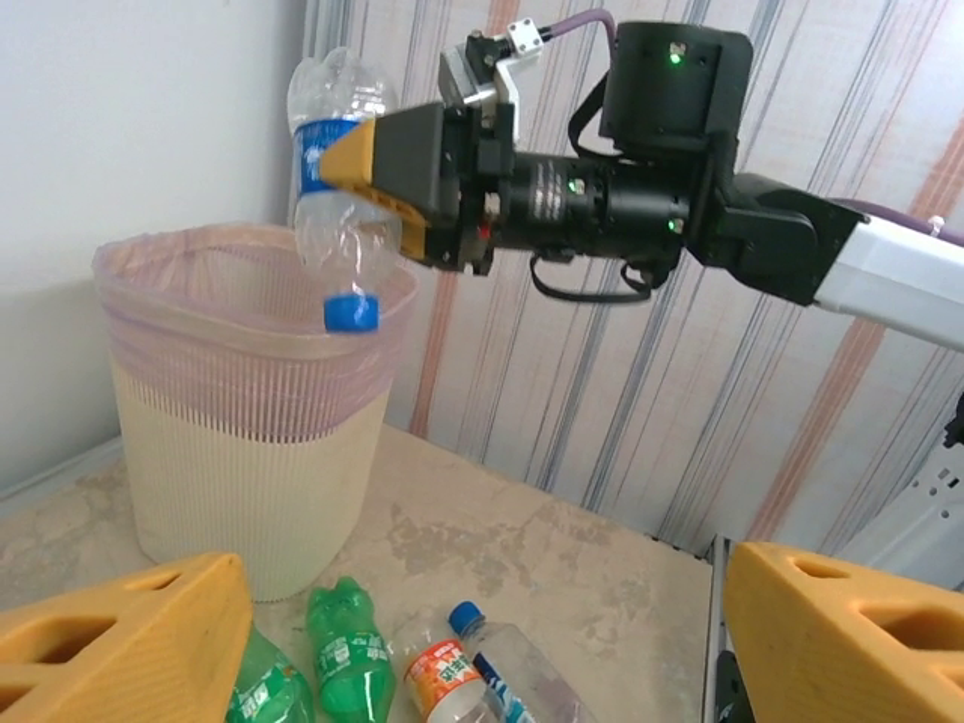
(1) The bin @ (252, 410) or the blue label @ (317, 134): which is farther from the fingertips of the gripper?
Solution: The bin
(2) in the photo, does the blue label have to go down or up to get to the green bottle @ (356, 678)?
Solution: Down
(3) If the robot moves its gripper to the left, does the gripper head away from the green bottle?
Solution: No
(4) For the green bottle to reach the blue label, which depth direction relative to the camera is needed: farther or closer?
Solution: Closer
